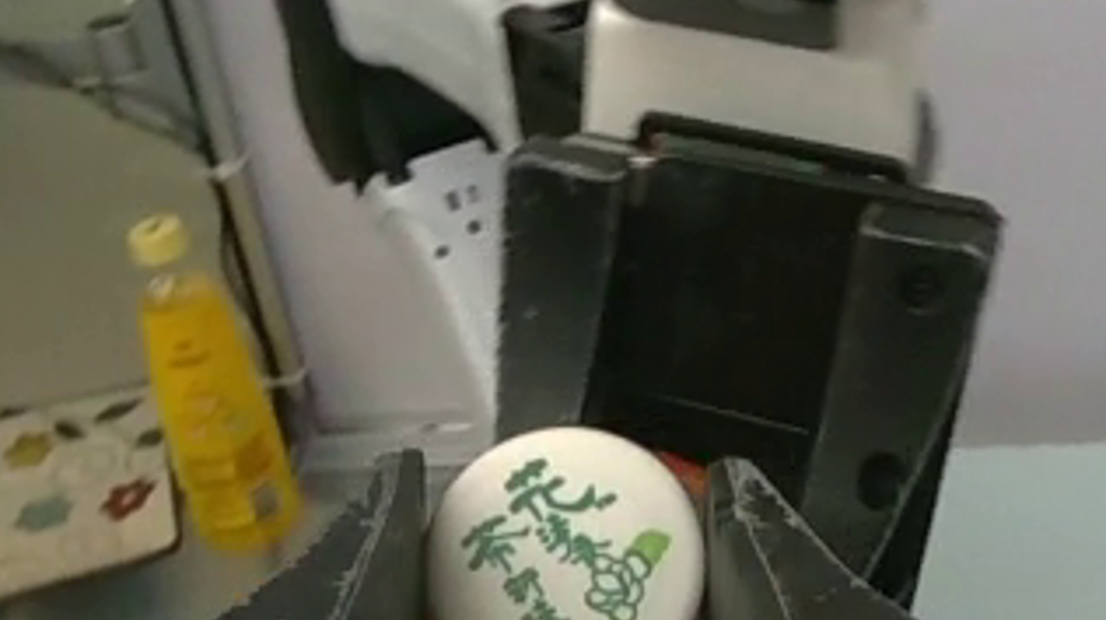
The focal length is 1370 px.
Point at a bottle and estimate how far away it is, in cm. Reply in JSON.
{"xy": [239, 485], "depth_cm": 85.9}
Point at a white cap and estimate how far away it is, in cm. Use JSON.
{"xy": [565, 537], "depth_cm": 13.6}
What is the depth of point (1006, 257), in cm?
87.7
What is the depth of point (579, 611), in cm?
13.3
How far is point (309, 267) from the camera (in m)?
0.926
